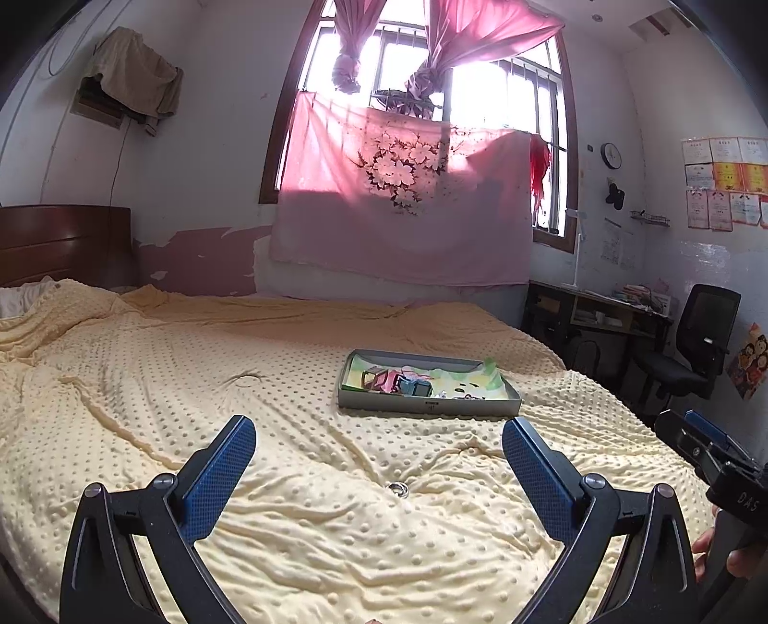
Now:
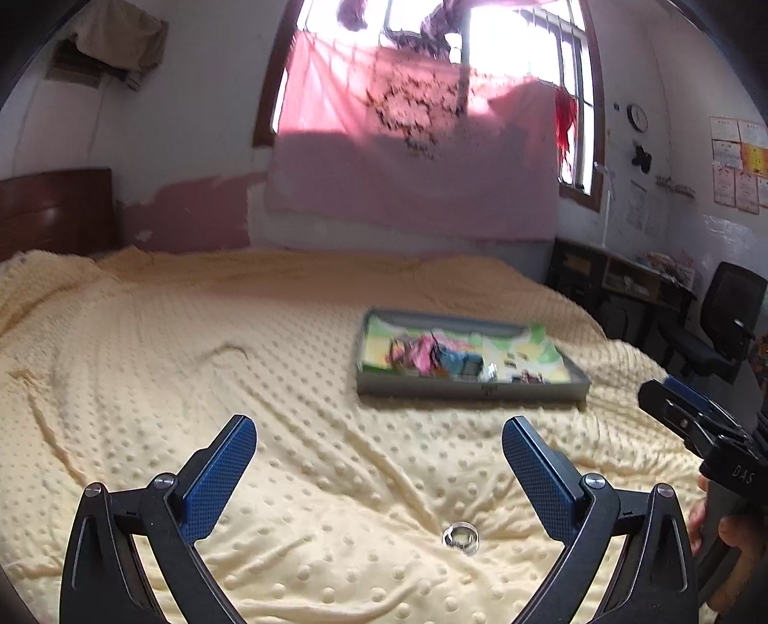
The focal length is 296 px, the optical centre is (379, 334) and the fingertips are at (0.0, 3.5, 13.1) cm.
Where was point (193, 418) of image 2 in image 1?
[226, 415]
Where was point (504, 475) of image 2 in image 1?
[430, 455]
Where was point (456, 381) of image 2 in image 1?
[406, 397]
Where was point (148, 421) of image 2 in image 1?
[196, 414]
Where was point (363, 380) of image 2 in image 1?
[342, 396]
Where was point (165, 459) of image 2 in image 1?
[212, 434]
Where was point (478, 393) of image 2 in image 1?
[424, 407]
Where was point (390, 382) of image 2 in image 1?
[360, 397]
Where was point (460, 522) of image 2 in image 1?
[397, 481]
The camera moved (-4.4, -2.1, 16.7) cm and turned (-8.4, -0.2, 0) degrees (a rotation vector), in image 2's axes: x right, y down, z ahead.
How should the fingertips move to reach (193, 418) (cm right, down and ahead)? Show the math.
Match in image 1: (226, 415)
Lens distortion: large, but it has little effect on this depth
With the camera's turn undone = (226, 415) rotated by (8.4, 0.2, 0) degrees = (232, 370)
Shift in y = 370 - 418 = -48 px
Pixels from centre = 370 - 334 = 36 px
Depth = (focal length × move down - pixels from centre × move ahead) / shift = (296 × (-2.1) - 36 × 16.7) / (-48) = (-621.6 - 601.2) / (-48) = -1222.8 / (-48) = 25.5 cm
Right of the camera ≈ -19.4 cm
Down from the camera ≈ 8.7 cm
From the fingertips = (right, down, depth) - fingertips = (-19.4, 8.7, 25.5) - (0.0, 3.5, 13.1) = (-19.4, 5.2, 12.4) cm
Between the fingers? no
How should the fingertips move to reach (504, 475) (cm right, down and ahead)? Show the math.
Match in image 1: (430, 455)
Lens distortion: too large to triangulate
Depth by eye ≈ 23.5 cm
Right of the camera ≈ 11.6 cm
Down from the camera ≈ 13.1 cm
From the fingertips = (right, down, depth) - fingertips = (11.6, 13.1, 23.5) - (0.0, 3.5, 13.1) = (11.6, 9.6, 10.4) cm
Between the fingers? no
